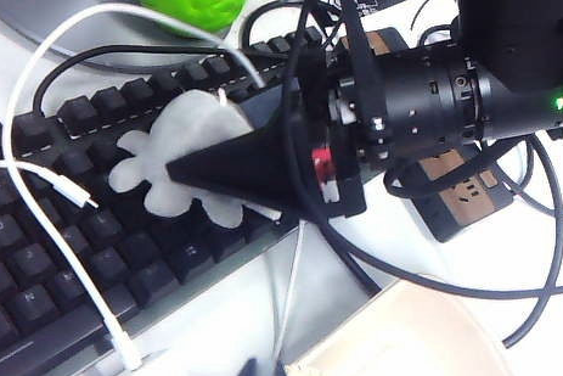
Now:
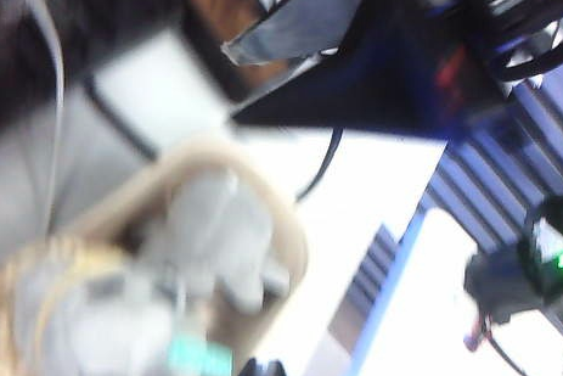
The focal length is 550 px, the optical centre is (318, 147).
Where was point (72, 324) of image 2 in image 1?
out of view
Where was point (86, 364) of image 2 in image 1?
out of view
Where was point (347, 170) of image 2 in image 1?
[555, 317]
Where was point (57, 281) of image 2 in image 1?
out of view
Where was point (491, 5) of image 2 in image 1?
moved
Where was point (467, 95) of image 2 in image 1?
moved
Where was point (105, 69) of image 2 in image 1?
hidden
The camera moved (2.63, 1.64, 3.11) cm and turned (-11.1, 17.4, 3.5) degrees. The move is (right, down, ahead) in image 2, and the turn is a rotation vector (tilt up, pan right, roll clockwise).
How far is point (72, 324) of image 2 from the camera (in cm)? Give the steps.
Match in image 1: out of view, so can't triangulate
Depth ≈ 19.8 cm
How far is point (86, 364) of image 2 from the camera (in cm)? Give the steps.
Match in image 1: out of view, so can't triangulate
Depth ≈ 20.0 cm
